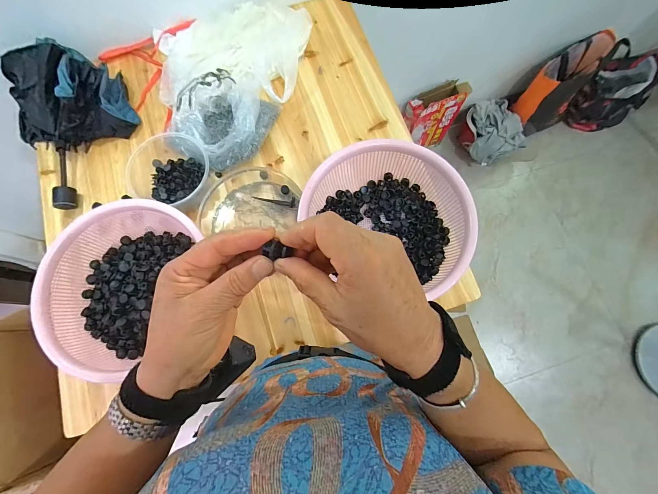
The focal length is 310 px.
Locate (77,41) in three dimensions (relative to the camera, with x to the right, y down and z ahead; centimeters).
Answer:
(-81.3, -66.4, 98.8)

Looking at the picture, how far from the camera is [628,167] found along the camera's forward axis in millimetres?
1308

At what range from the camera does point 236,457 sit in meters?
0.199

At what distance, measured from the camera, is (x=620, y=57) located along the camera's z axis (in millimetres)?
1267

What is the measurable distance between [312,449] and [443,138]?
151.8 cm

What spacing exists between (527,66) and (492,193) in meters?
0.535

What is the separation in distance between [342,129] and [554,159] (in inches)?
49.42

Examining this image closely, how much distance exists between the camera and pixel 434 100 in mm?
1207

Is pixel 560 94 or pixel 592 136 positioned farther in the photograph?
pixel 592 136

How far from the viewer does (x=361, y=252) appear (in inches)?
7.02

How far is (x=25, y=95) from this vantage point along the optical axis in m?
0.614

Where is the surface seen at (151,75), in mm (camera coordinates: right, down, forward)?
(-403, -388, 694)

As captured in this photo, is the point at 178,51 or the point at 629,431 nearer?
the point at 178,51

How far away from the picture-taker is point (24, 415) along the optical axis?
3.287 feet

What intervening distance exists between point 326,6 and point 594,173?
1.427 metres

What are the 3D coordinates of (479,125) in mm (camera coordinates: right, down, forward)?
(639, -517, 1297)

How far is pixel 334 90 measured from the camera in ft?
2.192

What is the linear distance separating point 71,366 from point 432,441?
54.6cm

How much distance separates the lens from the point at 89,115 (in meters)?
0.634

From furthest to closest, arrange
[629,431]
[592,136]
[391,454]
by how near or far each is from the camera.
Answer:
[592,136]
[629,431]
[391,454]

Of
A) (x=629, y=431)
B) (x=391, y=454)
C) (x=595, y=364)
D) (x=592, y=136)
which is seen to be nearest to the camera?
(x=391, y=454)

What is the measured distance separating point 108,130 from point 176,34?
0.895ft

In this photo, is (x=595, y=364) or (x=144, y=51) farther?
(x=595, y=364)
